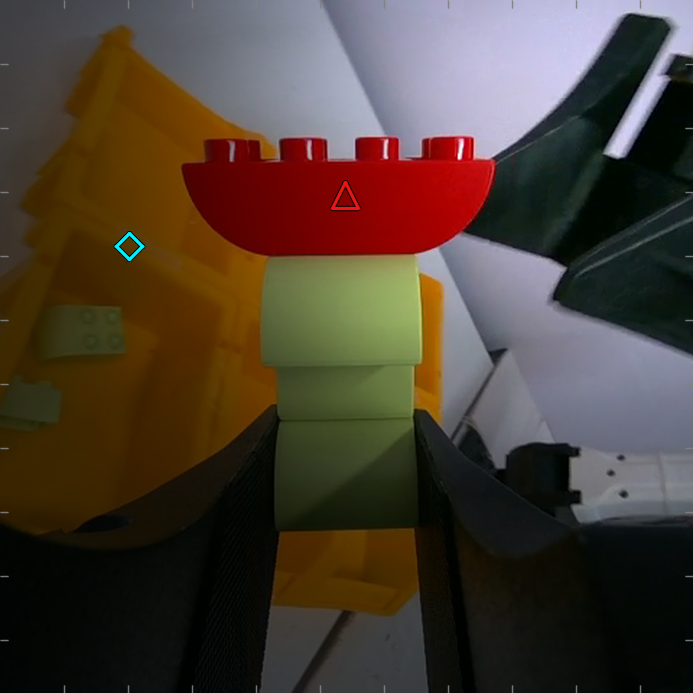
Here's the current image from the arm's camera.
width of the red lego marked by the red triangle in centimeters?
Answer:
The red lego marked by the red triangle: about 1.8 centimetres.
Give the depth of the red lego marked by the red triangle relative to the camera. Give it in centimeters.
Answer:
The depth is 11.1 centimetres.
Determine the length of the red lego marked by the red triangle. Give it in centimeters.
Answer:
Roughly 6.0 centimetres.
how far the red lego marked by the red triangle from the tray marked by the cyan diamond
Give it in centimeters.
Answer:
About 24.7 centimetres.
